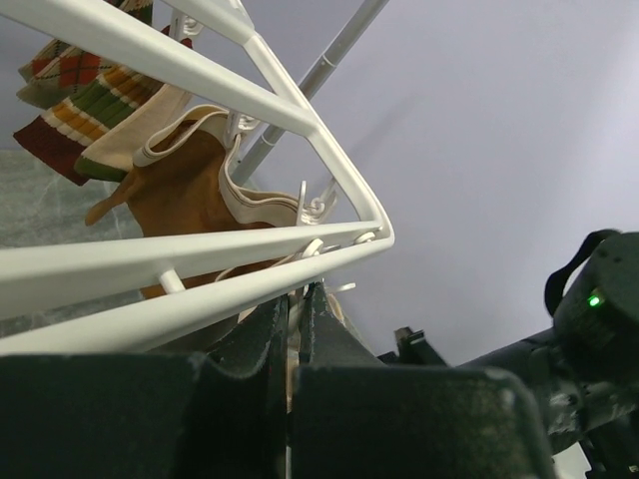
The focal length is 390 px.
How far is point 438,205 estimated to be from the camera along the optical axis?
0.762 m

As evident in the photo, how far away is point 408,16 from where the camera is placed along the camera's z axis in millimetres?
720

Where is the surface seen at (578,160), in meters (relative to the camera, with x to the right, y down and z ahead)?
(0.426, -0.134, 0.632)

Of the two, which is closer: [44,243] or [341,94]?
[44,243]

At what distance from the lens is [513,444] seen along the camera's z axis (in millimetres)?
30

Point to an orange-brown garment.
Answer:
[191,200]

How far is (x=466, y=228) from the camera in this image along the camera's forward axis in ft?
2.440

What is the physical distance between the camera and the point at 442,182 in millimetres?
750

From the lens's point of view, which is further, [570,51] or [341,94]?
[341,94]

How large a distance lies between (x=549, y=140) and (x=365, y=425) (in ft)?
2.459

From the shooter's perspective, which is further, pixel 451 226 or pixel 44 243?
pixel 451 226

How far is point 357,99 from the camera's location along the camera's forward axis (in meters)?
0.802

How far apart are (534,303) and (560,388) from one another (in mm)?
574

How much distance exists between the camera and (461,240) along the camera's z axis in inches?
29.65

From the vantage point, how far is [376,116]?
790 mm

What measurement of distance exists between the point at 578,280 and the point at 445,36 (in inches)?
25.72

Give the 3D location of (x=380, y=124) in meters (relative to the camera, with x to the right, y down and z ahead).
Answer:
(0.127, -0.238, 0.788)

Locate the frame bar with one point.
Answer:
[201, 254]

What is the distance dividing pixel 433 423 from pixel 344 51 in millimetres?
484
